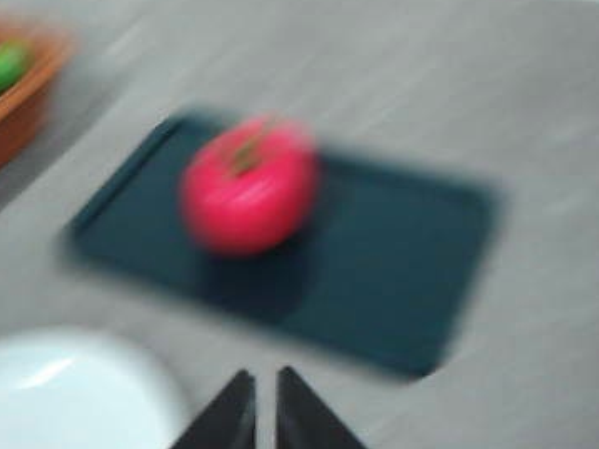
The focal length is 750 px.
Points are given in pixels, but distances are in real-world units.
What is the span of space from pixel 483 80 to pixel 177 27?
28.3 cm

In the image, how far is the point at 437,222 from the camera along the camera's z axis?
50.0 cm

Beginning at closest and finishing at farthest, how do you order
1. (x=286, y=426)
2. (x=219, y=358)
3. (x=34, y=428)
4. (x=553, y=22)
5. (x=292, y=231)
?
1. (x=286, y=426)
2. (x=34, y=428)
3. (x=219, y=358)
4. (x=292, y=231)
5. (x=553, y=22)

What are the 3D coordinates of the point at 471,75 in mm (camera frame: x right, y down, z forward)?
(140, -121, 620)

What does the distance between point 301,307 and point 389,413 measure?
8.3 cm

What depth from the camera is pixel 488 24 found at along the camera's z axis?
66.9cm

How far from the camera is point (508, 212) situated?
51.0cm

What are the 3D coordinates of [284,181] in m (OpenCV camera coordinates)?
(-0.009, -0.026, 0.449)

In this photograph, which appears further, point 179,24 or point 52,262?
point 179,24

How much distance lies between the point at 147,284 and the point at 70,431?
0.344ft

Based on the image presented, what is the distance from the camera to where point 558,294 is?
460 mm

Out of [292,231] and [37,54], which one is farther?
[37,54]

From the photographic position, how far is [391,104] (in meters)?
0.599

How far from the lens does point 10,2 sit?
0.745 m

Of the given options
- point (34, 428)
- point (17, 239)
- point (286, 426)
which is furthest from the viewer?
point (17, 239)

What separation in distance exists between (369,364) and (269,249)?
0.108 metres

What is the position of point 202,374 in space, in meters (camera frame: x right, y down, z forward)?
(-0.055, 0.086, 0.430)

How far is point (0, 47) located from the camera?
1.923ft

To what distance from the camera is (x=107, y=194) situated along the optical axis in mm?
532

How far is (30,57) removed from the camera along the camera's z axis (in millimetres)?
567

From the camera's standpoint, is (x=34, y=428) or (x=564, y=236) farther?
(x=564, y=236)

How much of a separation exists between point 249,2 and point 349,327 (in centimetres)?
39.9

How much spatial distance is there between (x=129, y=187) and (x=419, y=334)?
0.237 meters
